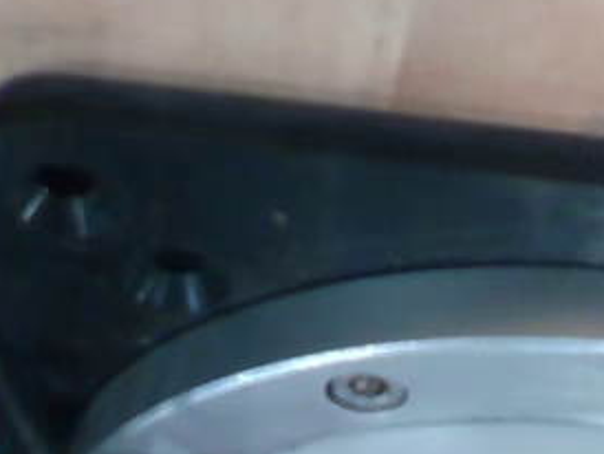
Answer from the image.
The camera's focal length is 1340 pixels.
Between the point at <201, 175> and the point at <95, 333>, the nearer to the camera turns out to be the point at <201, 175>.
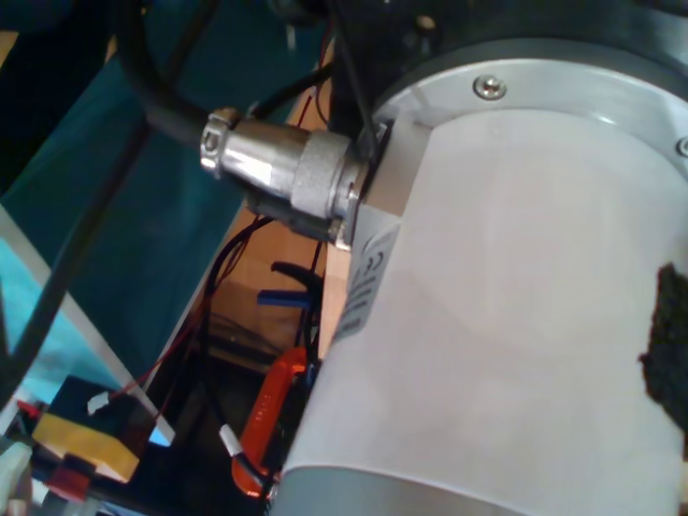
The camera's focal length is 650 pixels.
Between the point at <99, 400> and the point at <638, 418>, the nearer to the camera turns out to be the point at <638, 418>.
